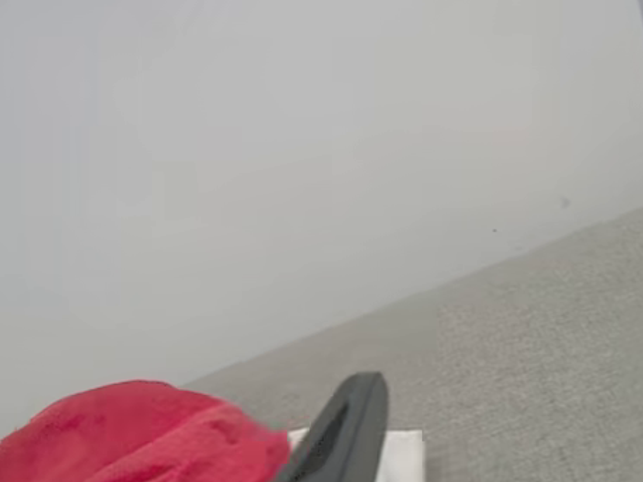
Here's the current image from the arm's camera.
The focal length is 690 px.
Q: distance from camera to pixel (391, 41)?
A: That's 516 millimetres.
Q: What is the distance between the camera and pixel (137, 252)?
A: About 573 millimetres from the camera.
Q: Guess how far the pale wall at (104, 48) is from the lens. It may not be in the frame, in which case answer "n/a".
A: The pale wall at (104, 48) sits about 526 millimetres away.
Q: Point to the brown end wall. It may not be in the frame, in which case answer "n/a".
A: n/a
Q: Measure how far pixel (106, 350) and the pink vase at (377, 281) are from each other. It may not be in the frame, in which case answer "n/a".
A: n/a
